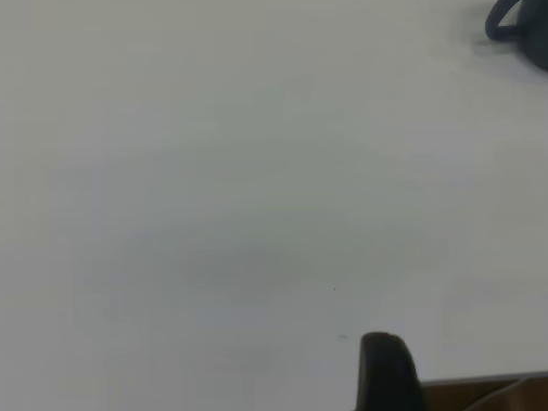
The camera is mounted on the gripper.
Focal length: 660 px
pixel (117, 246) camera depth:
505 mm
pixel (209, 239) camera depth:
509 mm
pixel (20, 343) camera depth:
469 mm
